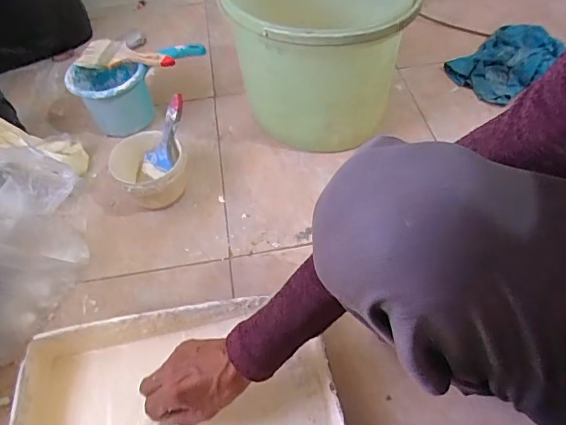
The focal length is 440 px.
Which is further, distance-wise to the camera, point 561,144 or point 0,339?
point 0,339

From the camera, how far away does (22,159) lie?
21.89 inches

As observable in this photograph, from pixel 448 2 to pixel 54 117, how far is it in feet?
3.279

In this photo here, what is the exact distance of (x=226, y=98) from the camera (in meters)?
0.906

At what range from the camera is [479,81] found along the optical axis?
34.51 inches

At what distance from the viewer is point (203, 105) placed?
35.64 inches

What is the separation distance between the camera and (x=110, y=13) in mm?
1271

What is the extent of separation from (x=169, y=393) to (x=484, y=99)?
773 mm

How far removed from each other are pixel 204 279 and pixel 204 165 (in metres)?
0.234

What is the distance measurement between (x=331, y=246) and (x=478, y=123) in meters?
0.709

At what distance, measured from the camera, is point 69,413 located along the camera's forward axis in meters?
0.541

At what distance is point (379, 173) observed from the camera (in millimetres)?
229

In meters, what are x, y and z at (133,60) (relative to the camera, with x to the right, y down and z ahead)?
(-0.277, -0.283, 0.809)

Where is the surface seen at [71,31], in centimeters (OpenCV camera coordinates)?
(-53.2, -45.5, 109.1)

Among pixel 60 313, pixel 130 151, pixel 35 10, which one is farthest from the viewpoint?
pixel 35 10

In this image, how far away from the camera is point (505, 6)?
1.115 m

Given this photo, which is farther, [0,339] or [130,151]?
[130,151]

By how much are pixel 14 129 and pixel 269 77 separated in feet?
1.536

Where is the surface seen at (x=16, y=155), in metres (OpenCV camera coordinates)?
(-0.335, -0.072, 0.551)

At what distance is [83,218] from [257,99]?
36.3 cm

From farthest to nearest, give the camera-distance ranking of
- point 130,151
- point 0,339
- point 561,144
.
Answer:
point 130,151 → point 0,339 → point 561,144

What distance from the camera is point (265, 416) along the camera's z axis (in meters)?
0.532

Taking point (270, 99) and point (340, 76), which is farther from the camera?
point (270, 99)
